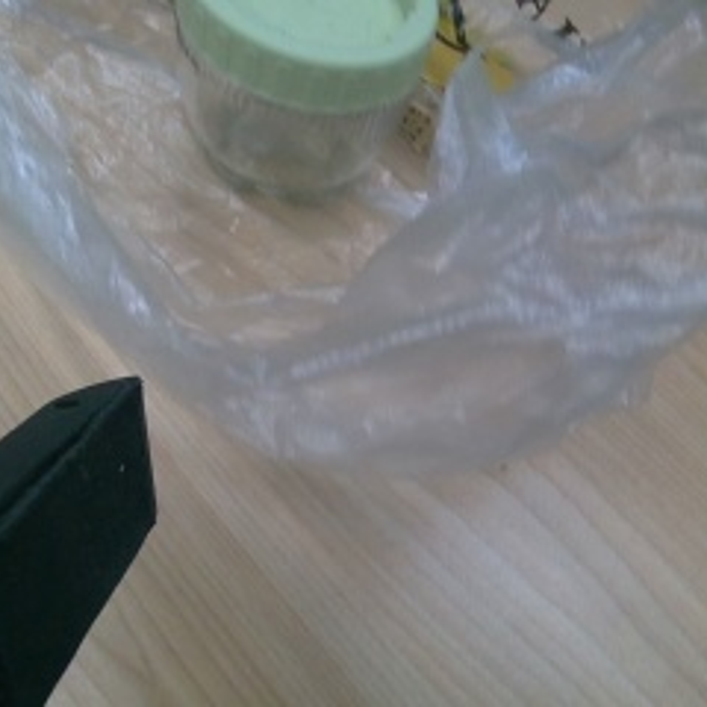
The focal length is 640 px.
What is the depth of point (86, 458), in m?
0.071
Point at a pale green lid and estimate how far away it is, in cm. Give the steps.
Pixel: (307, 81)
Opposite edges: (192, 55), (425, 55)
Span in pixels = 425 − 192 = 233 px
True span ≈ 7.1 cm
Distance = focal length × true span ÷ span in pixels = 640 × 7.1 ÷ 233 = 19.5 cm
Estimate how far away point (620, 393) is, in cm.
24.3
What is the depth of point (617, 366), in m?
0.244
